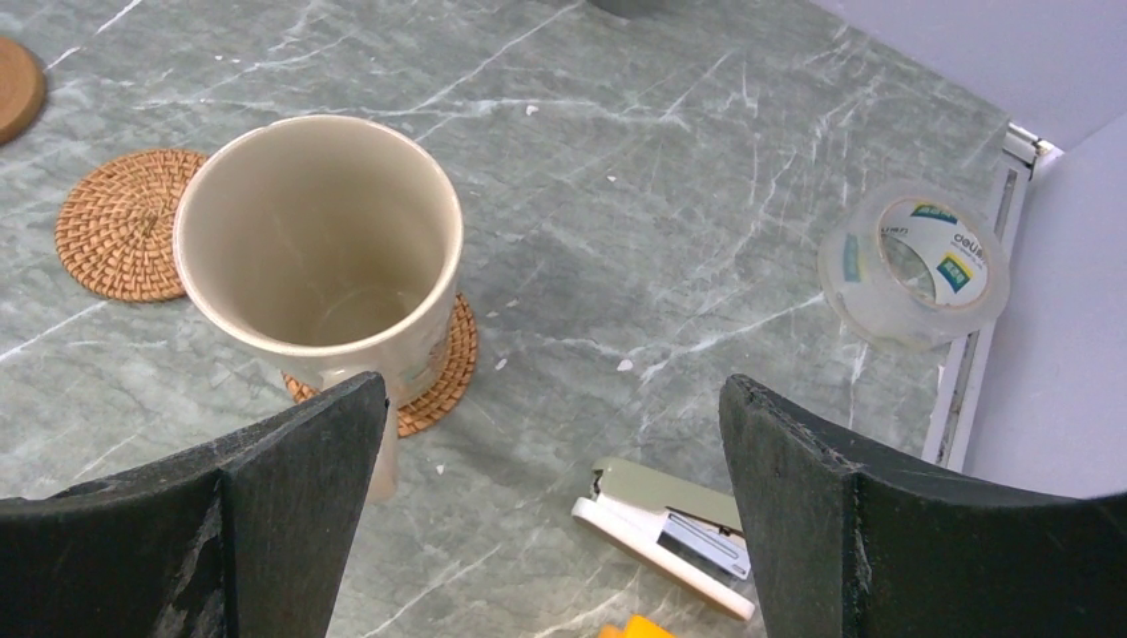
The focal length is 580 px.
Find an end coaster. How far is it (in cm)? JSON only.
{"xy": [118, 206], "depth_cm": 32.6}
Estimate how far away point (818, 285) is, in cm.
40.0
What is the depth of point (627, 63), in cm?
44.0
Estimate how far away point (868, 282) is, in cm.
36.8
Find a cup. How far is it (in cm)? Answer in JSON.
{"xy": [318, 225], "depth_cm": 25.2}
